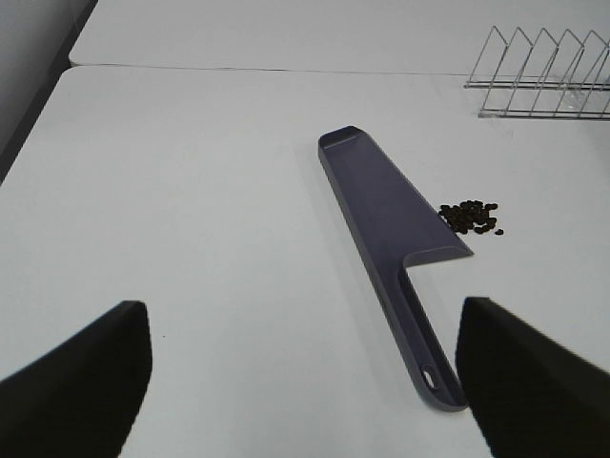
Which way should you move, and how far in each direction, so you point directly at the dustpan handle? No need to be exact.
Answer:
Approximately 10 cm to the right and 18 cm down.
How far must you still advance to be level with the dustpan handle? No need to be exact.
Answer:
21 cm ahead.
